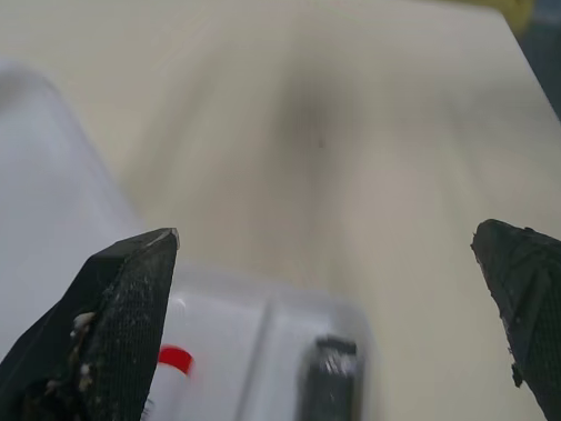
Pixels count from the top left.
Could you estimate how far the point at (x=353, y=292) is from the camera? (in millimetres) I'd estimate 197 millimetres.
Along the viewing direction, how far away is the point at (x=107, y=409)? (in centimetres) Estimated at 6.6 centimetres.
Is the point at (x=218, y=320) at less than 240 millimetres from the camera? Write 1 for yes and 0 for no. 1
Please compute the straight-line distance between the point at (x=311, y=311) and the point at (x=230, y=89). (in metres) About 0.196 metres.
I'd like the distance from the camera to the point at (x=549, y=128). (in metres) Roughly 0.328 metres from the viewpoint.
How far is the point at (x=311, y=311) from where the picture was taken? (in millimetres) I'd say 186 millimetres.
